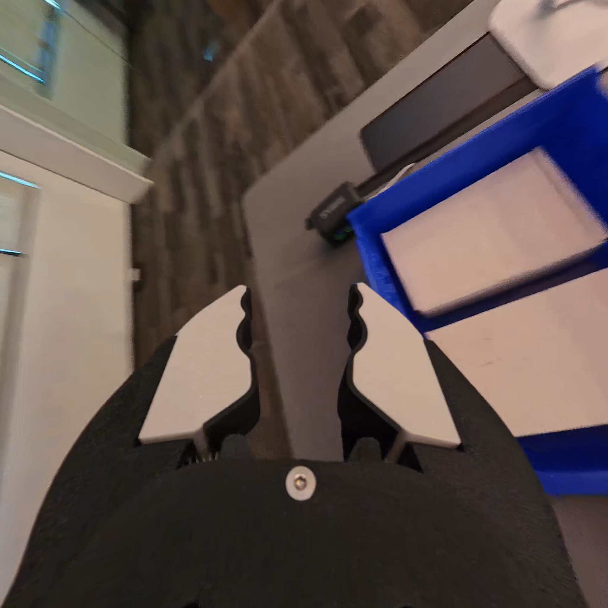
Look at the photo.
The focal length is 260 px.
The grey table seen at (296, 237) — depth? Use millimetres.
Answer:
I'd say 461 millimetres.
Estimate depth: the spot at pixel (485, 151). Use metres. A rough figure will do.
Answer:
Close to 0.24 metres.
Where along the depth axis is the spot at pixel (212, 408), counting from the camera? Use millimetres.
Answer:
Looks like 67 millimetres.
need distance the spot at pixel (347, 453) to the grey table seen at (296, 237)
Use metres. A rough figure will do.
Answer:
I get 0.35 metres.
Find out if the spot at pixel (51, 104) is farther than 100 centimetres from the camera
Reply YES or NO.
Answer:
YES
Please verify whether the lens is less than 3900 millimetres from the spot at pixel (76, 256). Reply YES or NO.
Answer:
YES
